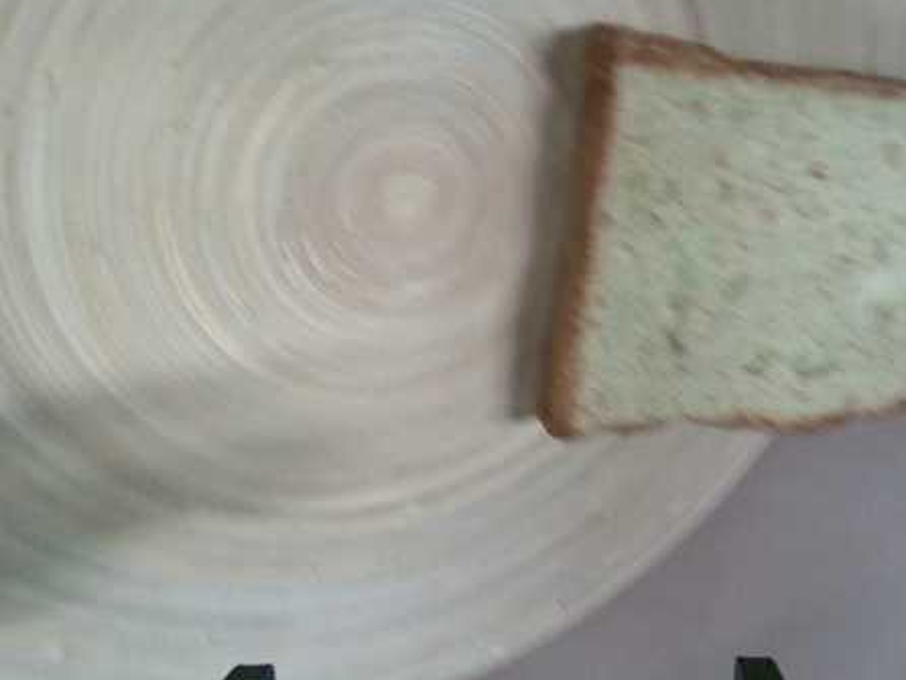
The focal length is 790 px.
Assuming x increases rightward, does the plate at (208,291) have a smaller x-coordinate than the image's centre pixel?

yes

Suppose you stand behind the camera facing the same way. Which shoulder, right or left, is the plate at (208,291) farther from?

right

